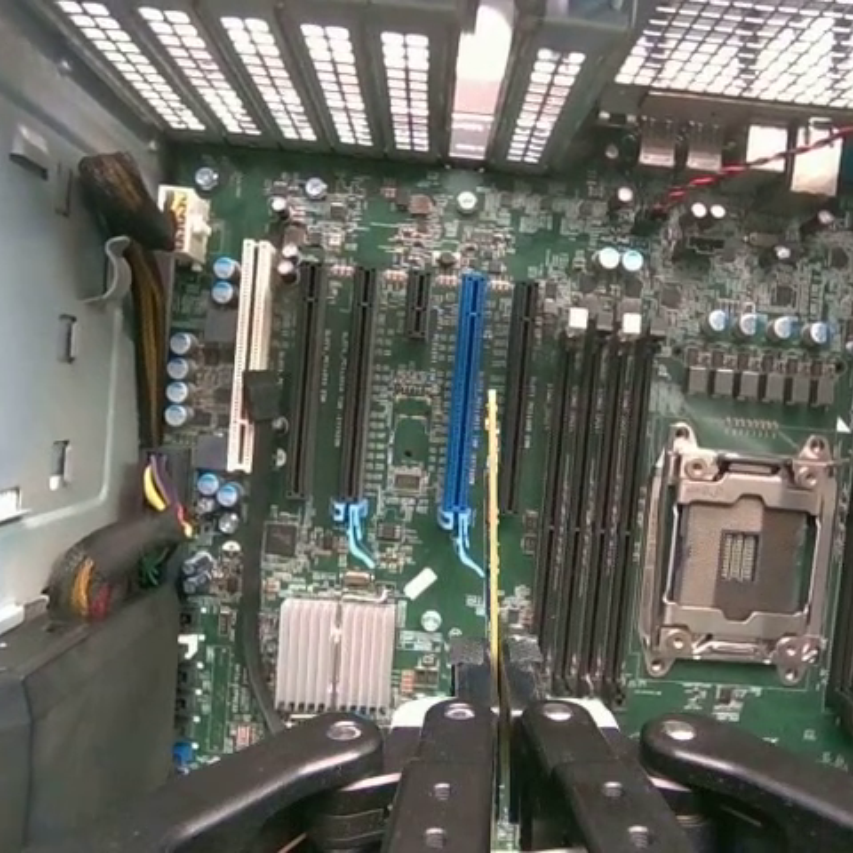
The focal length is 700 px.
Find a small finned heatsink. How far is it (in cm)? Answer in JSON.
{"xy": [334, 656], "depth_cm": 27.1}
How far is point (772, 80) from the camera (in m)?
0.225
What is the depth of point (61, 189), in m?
0.199
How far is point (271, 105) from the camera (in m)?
0.227
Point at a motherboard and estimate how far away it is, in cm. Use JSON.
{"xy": [411, 462], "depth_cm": 27.6}
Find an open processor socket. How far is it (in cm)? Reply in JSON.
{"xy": [738, 553], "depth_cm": 27.9}
